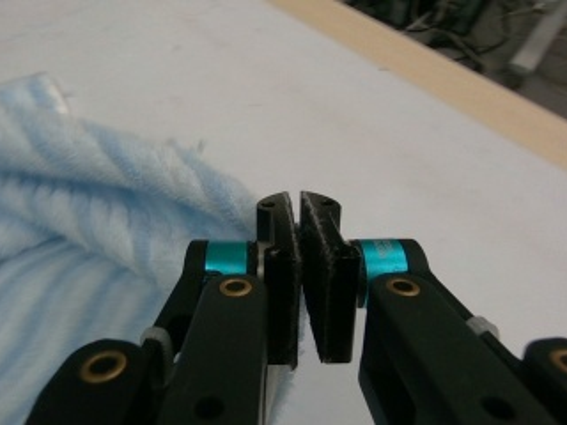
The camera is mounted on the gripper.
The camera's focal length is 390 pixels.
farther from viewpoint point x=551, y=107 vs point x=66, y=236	Point x=551, y=107.
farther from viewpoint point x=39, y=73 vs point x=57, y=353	Point x=39, y=73.
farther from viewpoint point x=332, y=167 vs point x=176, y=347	Point x=332, y=167.
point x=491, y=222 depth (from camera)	21.2 cm.
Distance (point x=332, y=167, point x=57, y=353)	16.4 cm.
